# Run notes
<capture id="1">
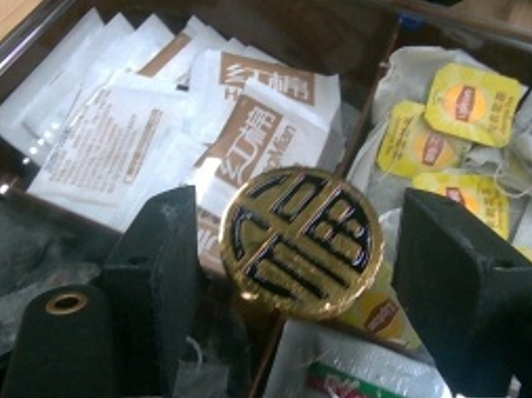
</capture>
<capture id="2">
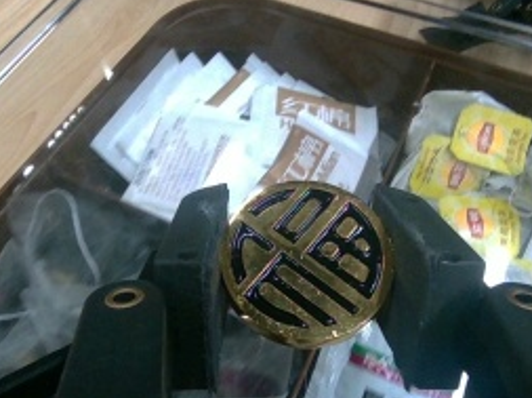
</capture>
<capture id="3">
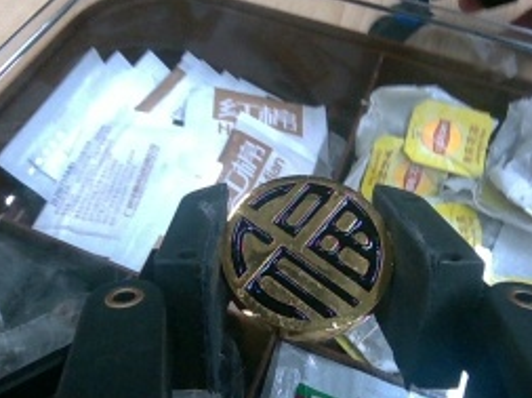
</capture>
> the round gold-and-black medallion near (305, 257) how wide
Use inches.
about 1.3 inches
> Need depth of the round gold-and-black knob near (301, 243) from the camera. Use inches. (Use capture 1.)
about 3.5 inches
